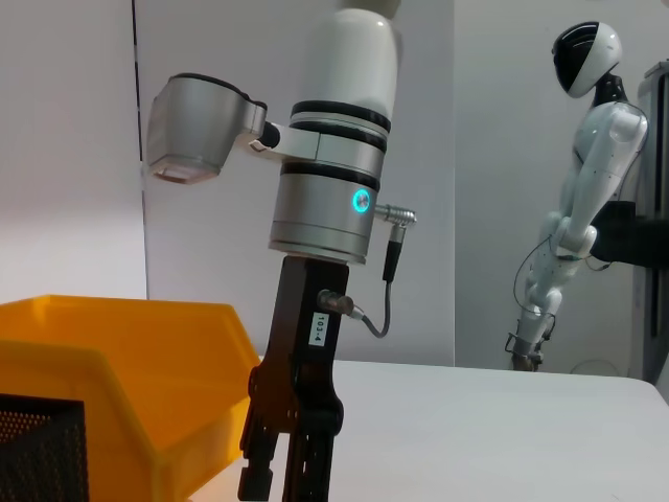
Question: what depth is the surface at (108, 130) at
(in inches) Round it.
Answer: About 29 inches.

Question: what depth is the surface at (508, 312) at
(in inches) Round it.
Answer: About 94 inches.

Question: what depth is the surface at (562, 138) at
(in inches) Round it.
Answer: About 91 inches.

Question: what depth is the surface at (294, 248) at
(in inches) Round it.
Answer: About 12 inches.

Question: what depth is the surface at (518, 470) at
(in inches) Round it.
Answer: About 18 inches.

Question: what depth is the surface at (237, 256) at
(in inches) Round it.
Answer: About 32 inches.

